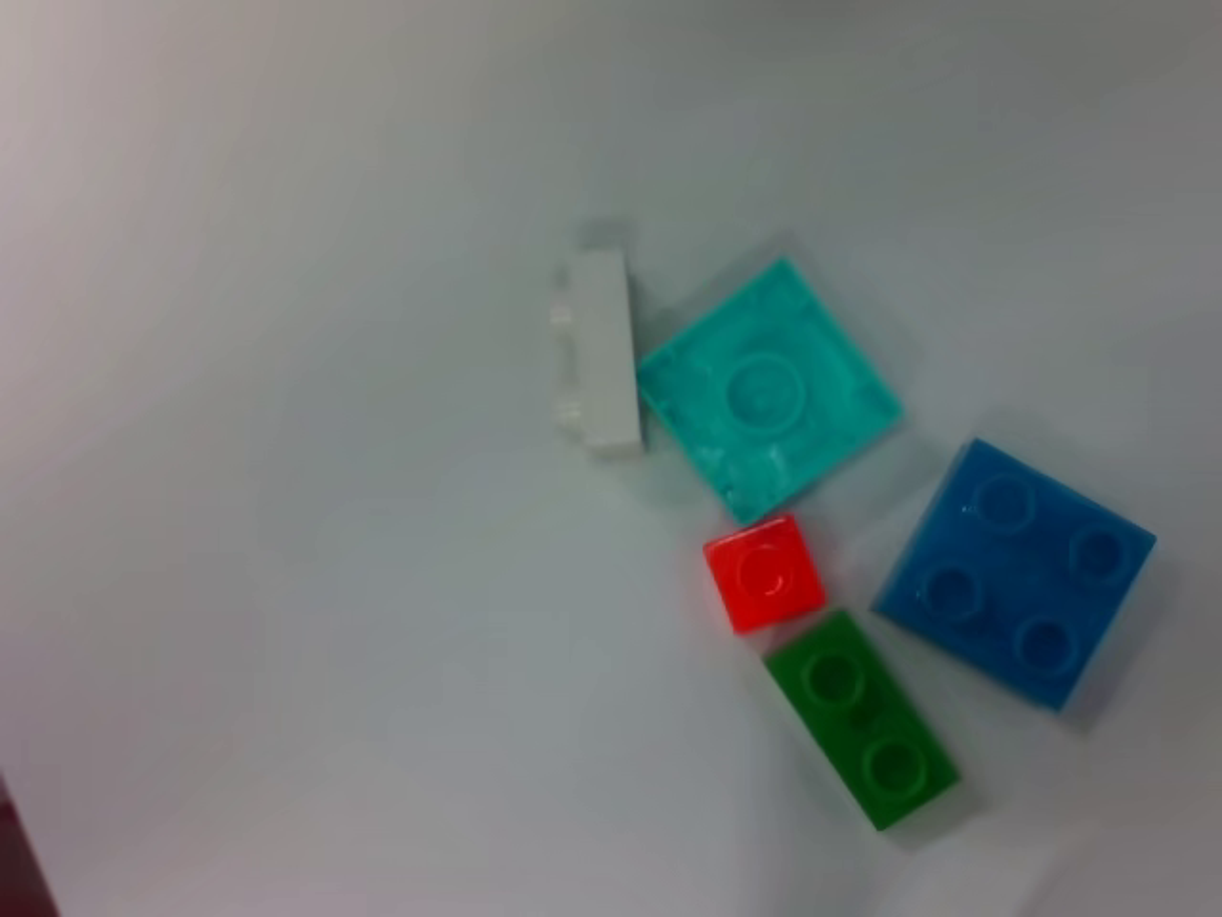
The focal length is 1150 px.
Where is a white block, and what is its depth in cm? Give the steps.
Location: (592, 314)
Edge pixels: (583, 253), (601, 455)
Span in pixels = √((601 − 583)² + (455 − 253)²) = 203 px
Physical span ≈ 3.3 cm
Distance = focal length × physical span / span in pixels = 1150 × 3.3 / 203 = 18.7 cm
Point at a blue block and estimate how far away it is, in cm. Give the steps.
Location: (1016, 572)
Edge pixels: (923, 522), (1107, 626)
Span in pixels = √((1107 − 923)² + (626 − 522)²) = 211 px
Physical span ≈ 3.1 cm
Distance = focal length × physical span / span in pixels = 1150 × 3.1 / 211 = 16.9 cm
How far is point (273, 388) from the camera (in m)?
0.201
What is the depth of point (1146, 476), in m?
0.189
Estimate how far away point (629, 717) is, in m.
0.190
